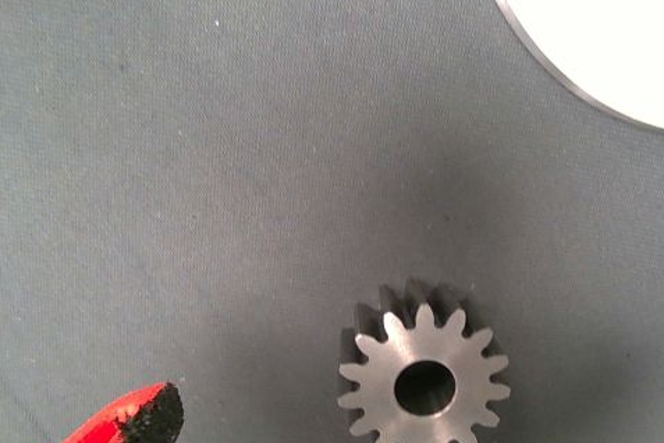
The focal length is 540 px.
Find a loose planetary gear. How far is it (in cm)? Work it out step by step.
Pixel: (422, 387)
Edge pixels: (349, 351), (500, 399)
Span in pixels = sqrt((500 - 349)**2 + (399 - 351)**2) = 158 px
Physical span ~ 4.1 cm
Depth = focal length * physical span / span in pixels = 540 * 4.1 / 158 = 14.0 cm
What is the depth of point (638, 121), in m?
0.131
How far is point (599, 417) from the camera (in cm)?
15.7
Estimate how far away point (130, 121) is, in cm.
12.4
